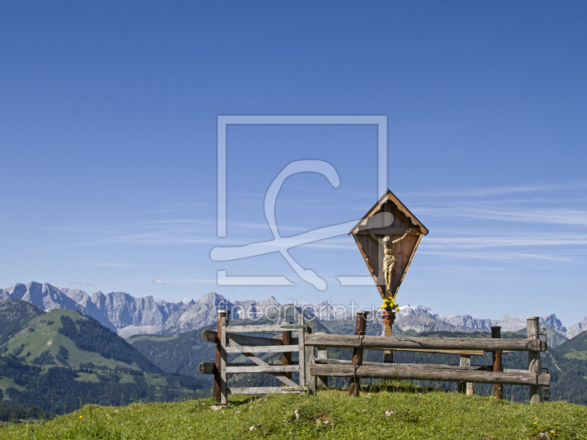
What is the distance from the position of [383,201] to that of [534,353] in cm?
853

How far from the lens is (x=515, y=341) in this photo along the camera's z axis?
14540 mm

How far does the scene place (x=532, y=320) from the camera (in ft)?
49.2

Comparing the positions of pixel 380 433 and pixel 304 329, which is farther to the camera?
pixel 304 329

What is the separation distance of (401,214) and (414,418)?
10.0 m

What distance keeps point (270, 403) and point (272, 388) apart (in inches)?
96.5

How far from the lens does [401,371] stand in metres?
15.4

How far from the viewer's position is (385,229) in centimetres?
2118

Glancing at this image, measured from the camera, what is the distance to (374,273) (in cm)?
2132

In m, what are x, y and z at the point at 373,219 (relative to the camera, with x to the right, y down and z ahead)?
(3.44, -0.03, 21.24)

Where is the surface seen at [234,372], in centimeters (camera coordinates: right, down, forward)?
(-210, 550, 1788)

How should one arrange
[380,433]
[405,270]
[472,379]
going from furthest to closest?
[405,270] → [472,379] → [380,433]

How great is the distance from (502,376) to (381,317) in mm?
6937

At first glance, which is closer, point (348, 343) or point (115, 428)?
point (115, 428)

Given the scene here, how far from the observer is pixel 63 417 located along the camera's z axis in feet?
53.5

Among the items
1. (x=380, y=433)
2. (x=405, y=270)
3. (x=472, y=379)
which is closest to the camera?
(x=380, y=433)

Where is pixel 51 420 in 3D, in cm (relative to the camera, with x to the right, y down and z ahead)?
(-743, 617, 1538)

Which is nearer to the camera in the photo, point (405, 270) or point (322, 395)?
point (322, 395)

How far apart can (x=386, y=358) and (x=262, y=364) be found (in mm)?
4753

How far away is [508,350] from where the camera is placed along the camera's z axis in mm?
15436

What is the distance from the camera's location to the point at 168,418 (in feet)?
48.5

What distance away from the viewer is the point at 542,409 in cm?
1349

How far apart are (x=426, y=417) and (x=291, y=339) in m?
6.65
